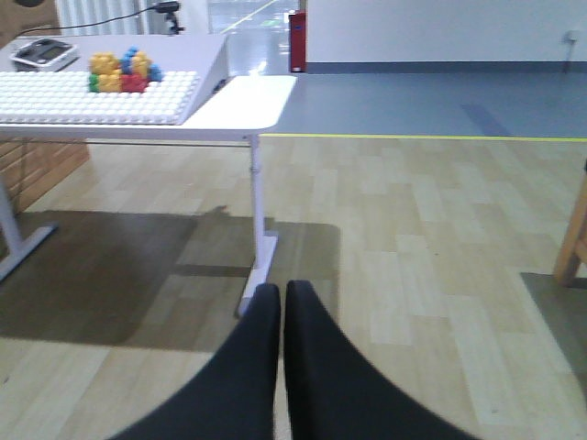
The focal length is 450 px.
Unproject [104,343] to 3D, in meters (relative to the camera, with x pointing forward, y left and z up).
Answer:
(1.384, 0.541, -0.434)

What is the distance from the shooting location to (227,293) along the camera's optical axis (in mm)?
1570

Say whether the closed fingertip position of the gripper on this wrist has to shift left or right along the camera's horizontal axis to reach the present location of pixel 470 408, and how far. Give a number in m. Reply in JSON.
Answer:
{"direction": "right", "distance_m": 0.467}

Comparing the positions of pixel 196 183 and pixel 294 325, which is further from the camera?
pixel 196 183

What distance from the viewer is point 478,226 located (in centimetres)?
192.5

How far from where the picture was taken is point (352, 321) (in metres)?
1.43

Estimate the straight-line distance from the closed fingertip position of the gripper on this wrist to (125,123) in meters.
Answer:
1.13

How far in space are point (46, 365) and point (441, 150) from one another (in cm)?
226.9

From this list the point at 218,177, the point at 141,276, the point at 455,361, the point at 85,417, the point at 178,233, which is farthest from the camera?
the point at 218,177

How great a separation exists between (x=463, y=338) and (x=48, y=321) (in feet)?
4.25

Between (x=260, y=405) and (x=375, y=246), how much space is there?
1791mm

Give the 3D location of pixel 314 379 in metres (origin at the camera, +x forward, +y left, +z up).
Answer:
(0.074, -0.005, -0.029)

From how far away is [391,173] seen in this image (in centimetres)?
243.4

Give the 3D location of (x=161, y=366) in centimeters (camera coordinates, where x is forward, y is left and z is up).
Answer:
(129.7, 34.4, -47.2)

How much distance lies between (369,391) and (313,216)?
6.462 ft

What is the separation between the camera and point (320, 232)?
1.92 m

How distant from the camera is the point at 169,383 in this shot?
1.24 meters

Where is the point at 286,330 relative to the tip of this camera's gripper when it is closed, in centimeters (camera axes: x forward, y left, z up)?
(-1.9, -0.1, 0.1)

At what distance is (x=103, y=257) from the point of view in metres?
1.78

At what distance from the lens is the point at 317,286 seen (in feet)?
5.21

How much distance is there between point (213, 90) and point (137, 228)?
0.83 m

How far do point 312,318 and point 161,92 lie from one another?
48.04 inches

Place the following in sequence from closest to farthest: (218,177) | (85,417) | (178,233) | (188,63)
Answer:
(85,417) → (188,63) → (178,233) → (218,177)

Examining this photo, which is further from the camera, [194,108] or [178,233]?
[178,233]

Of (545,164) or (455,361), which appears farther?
(545,164)

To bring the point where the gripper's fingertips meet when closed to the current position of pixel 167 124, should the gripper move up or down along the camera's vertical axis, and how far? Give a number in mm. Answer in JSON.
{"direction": "up", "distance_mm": 223}

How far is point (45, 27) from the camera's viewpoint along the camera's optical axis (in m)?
2.26
